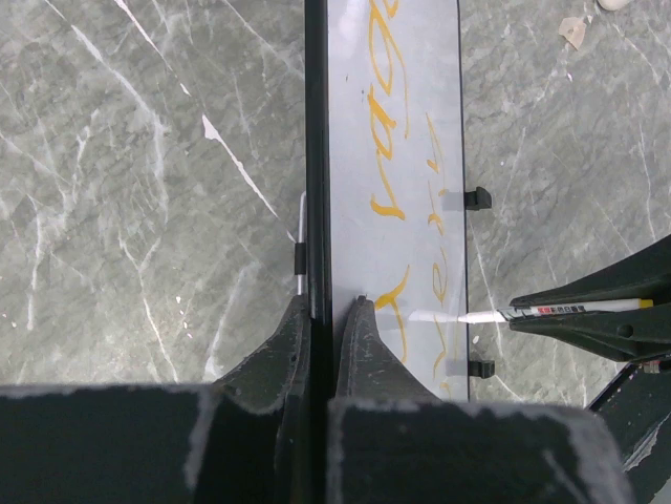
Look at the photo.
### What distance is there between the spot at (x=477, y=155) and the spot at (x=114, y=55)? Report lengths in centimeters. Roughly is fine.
32 cm

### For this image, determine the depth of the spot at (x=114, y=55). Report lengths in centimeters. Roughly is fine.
36 cm

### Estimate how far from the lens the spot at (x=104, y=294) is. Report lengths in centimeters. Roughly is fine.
34 cm

